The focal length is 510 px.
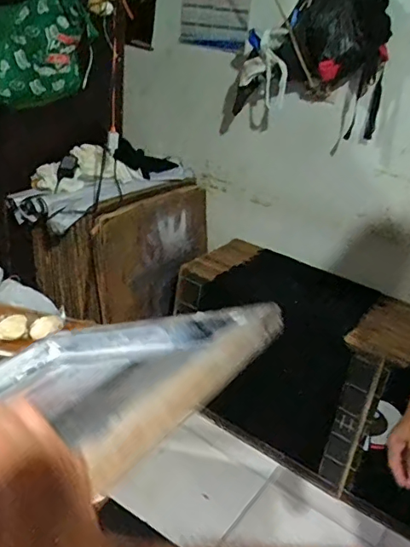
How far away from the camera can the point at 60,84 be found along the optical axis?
1.490 m

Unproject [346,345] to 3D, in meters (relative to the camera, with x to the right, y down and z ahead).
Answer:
(0.443, 0.225, 1.589)

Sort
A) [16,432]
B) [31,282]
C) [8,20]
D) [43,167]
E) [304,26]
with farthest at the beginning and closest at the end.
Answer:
[31,282]
[43,167]
[304,26]
[8,20]
[16,432]

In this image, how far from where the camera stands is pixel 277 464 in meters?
1.892

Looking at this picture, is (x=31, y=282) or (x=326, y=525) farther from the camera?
(x=31, y=282)

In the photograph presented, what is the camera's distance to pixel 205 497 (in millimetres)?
1712

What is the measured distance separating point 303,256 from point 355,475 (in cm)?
83.6

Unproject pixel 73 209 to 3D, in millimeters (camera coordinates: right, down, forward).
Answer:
(-450, -221, 1763)

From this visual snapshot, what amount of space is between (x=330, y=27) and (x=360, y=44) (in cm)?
11.3

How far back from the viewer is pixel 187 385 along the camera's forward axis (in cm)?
51.7

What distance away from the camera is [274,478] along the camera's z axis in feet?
6.025

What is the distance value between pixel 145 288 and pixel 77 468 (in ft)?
5.321

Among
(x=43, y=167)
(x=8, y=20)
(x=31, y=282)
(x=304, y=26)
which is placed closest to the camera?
(x=8, y=20)

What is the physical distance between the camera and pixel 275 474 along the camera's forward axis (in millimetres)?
1855

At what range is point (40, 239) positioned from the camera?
6.155 feet

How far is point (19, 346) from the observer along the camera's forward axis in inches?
56.71

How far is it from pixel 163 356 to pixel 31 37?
3.579 feet

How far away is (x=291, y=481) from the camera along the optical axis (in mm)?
1833

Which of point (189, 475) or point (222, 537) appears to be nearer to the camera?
point (222, 537)

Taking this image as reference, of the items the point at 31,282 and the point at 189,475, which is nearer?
the point at 189,475

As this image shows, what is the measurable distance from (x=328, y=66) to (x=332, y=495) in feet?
4.762

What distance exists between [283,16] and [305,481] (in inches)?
62.34

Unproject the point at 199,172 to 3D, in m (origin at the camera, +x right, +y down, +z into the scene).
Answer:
(-0.026, -0.443, 2.230)
